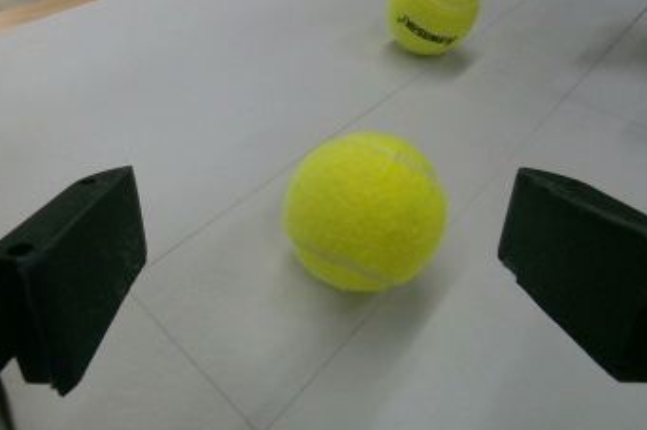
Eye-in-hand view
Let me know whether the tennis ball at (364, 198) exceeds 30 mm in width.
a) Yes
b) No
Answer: a
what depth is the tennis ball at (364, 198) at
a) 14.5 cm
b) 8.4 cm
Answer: a
